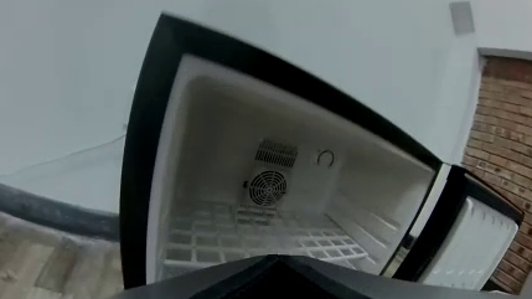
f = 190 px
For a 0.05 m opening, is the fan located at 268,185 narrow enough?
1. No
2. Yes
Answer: 1
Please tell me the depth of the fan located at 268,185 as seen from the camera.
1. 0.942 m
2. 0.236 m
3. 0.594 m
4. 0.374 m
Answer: 4
